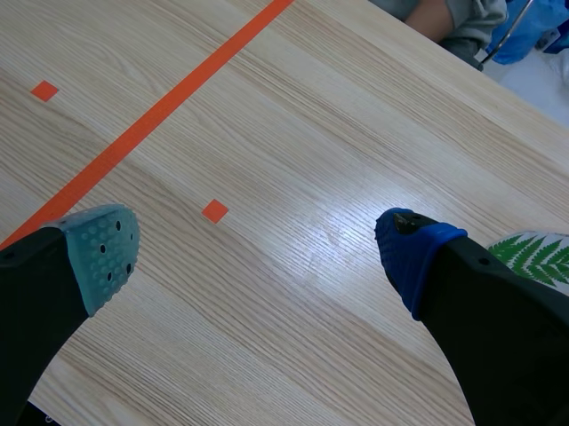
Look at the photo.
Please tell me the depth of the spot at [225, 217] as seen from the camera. 34.6 cm
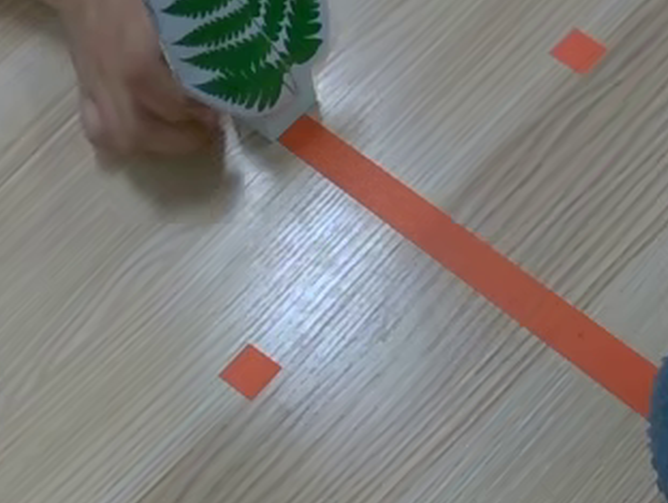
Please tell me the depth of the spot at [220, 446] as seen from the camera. 35.0 cm
